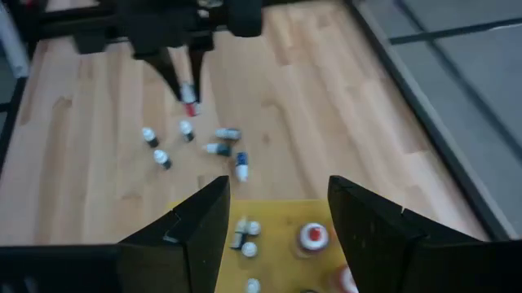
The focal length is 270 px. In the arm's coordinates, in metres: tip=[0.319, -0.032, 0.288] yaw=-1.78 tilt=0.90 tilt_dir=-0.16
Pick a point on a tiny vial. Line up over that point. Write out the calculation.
Tiny vial: at (161, 159)
Spot straight below the gripper: (279, 268)
Error right in the picture ≈ -0.179 m
Error up in the picture ≈ 0.152 m
Picture right, in the arm's axes = (cos(yaw), sin(yaw)) = (cos(-1.78), sin(-1.78)) = (-0.208, -0.978)
Picture up, in the arm's axes = (-sin(yaw), cos(yaw)) = (0.978, -0.208)
Move = error right × picture right + error up × picture up = -0.179 × (-0.208, -0.978) + 0.152 × (0.978, -0.208) = (0.186, 0.143) m
Goal = tip + move = (0.319, -0.032) + (0.186, 0.143) = (0.505, 0.111) m
Length of the move = √(0.186² + 0.143²) = 0.235 m
Lined up to begin with (within 0.02 m)? 0.235 ≥ 0.02, so no
